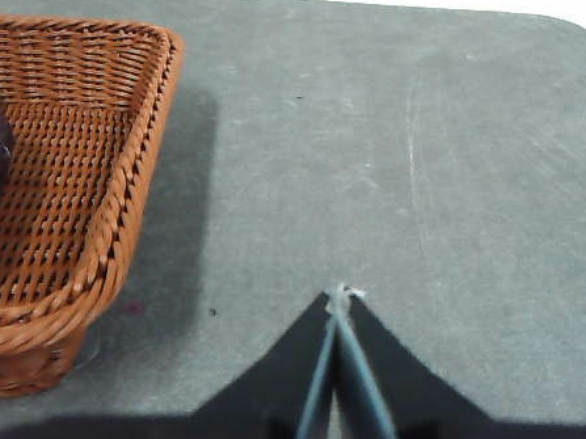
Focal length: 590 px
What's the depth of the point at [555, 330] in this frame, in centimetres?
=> 29.9 centimetres
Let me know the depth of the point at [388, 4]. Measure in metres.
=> 0.723 metres
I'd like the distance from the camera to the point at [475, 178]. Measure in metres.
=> 0.411 metres
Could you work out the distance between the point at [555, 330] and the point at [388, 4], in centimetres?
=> 53.6 centimetres
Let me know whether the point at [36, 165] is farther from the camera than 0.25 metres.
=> yep
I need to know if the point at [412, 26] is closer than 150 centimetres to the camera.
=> yep
